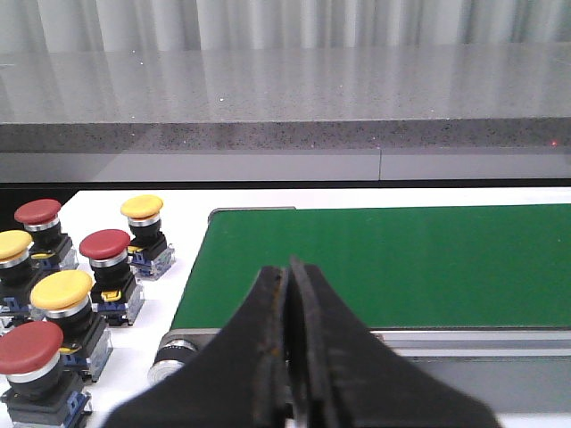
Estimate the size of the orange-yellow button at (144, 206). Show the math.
Real size: about 3.6 cm
Endpoints: (121, 206), (161, 206)
Size in the image = 161 - 121 = 40 px
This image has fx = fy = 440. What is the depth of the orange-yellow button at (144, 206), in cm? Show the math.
Depth = focal length * real size / size in the image = 440 * 3.6 / 40 = 39.6 cm
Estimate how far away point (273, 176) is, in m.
0.601
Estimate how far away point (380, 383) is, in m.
0.064
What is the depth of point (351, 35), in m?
1.072
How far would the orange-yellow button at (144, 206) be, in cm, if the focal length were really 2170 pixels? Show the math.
Depth = focal length * real size / size in the image = 2170 * 3.6 / 40 = 195.3 cm
